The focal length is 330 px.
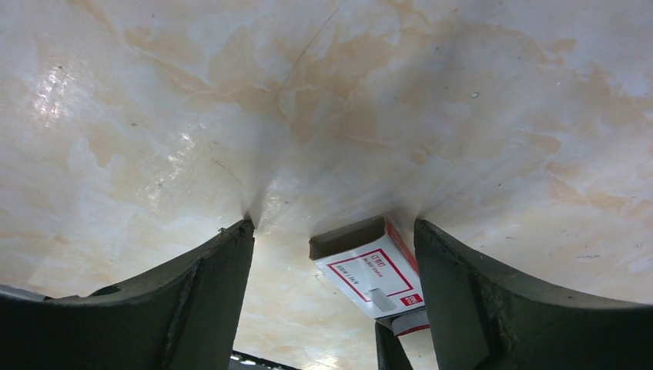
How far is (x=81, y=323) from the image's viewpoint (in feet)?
0.155

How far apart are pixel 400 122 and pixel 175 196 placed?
0.315 ft

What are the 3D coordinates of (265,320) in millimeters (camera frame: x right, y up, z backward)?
(-44, -89, -218)

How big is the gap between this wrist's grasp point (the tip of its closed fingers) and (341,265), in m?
0.018

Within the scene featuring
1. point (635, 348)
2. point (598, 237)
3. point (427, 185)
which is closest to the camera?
point (635, 348)

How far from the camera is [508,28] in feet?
0.302

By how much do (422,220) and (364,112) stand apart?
2.27 inches

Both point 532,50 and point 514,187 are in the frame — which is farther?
point 514,187

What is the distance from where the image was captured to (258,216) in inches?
5.80

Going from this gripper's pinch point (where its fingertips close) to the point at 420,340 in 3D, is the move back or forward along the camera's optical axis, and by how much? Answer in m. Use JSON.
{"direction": "forward", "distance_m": 0.087}

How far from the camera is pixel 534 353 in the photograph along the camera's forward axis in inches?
2.43

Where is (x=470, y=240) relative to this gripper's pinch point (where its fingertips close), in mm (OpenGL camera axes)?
(66, -7, -8)

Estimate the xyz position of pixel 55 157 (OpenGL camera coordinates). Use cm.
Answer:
(-10.6, 1.0, -12.6)

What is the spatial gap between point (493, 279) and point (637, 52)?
81 millimetres

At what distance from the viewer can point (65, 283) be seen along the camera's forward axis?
0.190 m

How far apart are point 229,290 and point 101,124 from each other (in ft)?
0.241

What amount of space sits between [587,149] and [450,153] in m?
0.050

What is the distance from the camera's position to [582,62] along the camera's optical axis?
0.322 feet

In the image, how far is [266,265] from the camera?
0.174 meters

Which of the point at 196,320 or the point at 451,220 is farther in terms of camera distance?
the point at 451,220

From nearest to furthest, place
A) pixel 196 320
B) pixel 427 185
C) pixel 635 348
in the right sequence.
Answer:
1. pixel 635 348
2. pixel 196 320
3. pixel 427 185

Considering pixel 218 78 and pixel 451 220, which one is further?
pixel 451 220

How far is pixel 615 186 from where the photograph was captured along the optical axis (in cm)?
13.2

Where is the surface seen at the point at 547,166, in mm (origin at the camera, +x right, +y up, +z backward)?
(82, 7, -126)

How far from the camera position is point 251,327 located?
0.226 meters

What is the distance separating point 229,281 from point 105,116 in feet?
0.232

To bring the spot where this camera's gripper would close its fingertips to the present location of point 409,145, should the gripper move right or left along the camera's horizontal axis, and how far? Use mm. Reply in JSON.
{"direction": "right", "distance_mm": 28}
